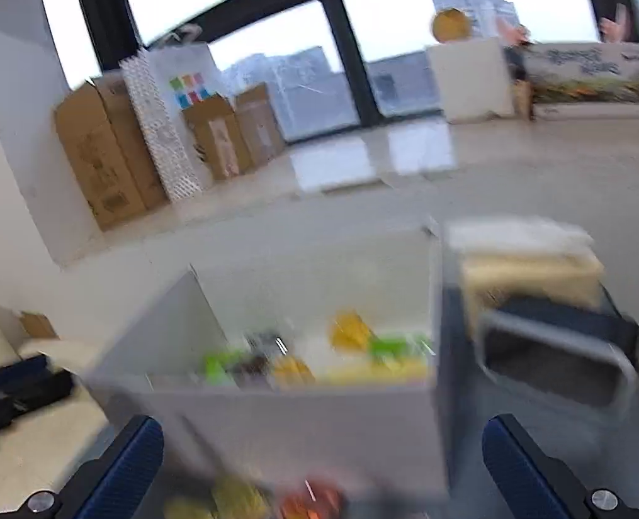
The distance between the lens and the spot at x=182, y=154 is 0.885 m.
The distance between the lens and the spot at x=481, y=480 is 0.218 m.
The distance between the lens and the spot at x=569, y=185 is 0.407 m.
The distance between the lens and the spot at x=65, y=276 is 0.842 m.
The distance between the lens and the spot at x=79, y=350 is 0.904 m.
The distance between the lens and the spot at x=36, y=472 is 0.683 m.
